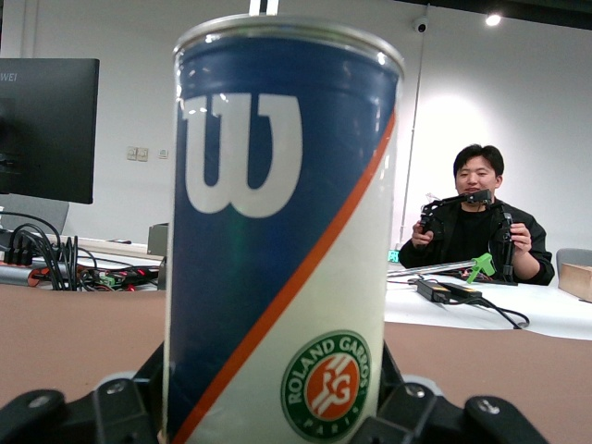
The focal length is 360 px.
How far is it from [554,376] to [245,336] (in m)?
0.49

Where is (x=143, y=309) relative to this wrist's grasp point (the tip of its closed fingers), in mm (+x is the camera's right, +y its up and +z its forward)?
(-205, -54, 333)

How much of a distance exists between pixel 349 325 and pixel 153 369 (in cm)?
7.3

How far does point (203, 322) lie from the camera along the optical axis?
0.314ft

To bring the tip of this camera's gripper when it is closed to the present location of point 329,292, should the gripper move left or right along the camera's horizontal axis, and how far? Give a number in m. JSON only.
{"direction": "right", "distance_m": 0.018}

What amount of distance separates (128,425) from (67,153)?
0.88 m

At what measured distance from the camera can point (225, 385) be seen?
0.09 meters

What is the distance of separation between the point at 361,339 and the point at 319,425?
0.086 ft

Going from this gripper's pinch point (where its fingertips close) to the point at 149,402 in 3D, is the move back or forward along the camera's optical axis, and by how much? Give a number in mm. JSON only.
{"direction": "back", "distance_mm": 49}

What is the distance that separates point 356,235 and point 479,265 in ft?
3.92

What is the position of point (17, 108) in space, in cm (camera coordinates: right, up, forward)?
(-63.8, 26.6, 80.6)

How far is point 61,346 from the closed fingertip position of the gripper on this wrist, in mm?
310

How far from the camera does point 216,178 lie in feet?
0.30

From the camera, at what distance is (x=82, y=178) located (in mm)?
791

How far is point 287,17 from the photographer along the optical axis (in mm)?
84

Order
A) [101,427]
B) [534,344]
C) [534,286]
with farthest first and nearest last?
[534,286] > [534,344] > [101,427]

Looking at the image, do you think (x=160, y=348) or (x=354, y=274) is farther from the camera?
(x=160, y=348)

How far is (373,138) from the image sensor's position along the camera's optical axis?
9.5 centimetres

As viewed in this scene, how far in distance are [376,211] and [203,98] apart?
0.05 meters

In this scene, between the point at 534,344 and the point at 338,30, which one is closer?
the point at 338,30

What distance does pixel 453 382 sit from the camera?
1.255 feet

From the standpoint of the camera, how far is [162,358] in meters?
0.13

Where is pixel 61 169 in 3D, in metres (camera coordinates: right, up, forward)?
(-0.533, 0.127, 0.798)

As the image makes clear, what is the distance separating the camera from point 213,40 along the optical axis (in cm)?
8.8

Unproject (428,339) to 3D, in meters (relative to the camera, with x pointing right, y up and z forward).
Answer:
(0.188, -0.165, 0.516)

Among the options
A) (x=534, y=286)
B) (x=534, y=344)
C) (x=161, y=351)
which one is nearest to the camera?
(x=161, y=351)

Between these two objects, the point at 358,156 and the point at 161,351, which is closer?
the point at 358,156
